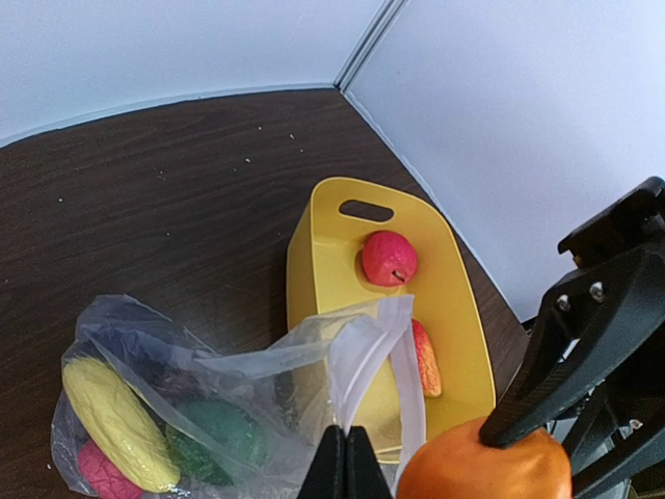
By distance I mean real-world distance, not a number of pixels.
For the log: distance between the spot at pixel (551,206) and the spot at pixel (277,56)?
59.0cm
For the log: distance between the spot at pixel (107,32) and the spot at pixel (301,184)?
37.7cm
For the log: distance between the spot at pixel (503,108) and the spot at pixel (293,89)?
41.8cm
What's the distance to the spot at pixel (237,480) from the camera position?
23.1cm
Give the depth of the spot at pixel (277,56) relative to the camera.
58.7cm
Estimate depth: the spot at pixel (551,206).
56.9cm
